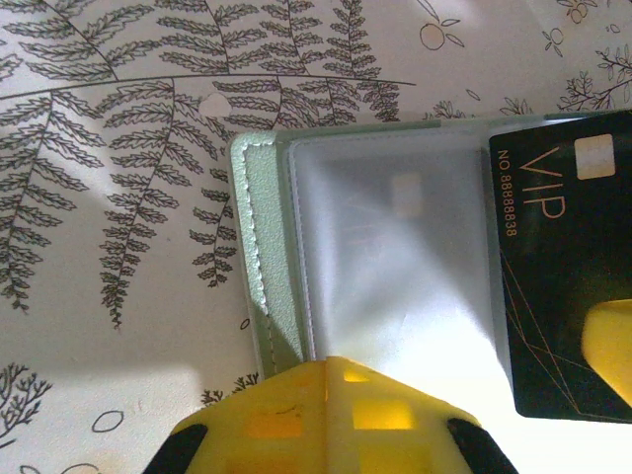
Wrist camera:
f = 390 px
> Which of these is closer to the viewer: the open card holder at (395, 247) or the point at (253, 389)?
The point at (253, 389).
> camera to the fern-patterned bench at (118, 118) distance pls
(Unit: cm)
8.4 centimetres.
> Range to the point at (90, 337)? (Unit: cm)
8.2 centimetres.
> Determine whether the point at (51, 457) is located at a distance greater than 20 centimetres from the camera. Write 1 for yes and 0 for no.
0
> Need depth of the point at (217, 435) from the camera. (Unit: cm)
6.1 centimetres.
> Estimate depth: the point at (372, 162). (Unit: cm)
10.1 centimetres.
